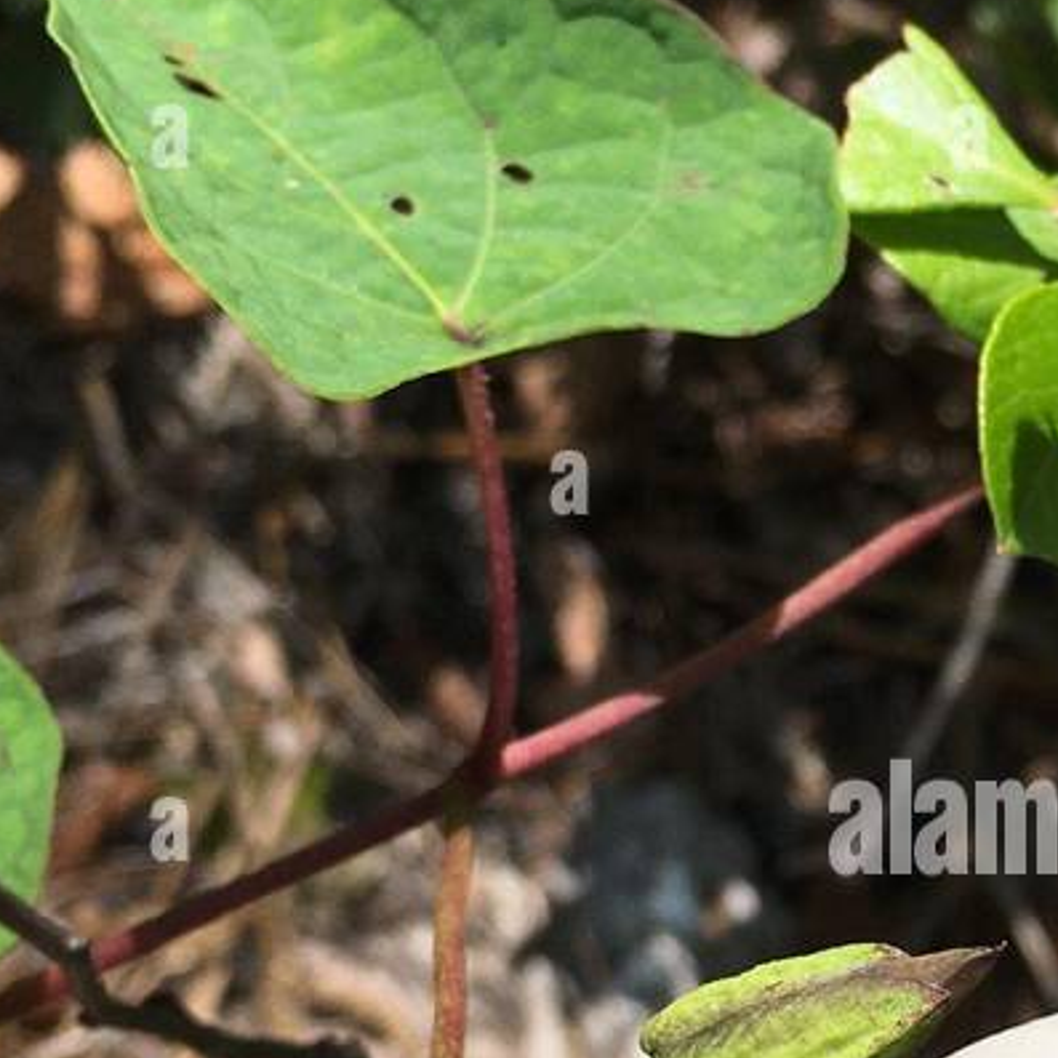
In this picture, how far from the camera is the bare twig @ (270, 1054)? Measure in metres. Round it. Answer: 0.19 metres
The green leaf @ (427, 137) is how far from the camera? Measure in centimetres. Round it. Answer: 18 centimetres
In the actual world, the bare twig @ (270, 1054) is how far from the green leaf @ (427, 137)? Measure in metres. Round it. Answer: 0.05 metres
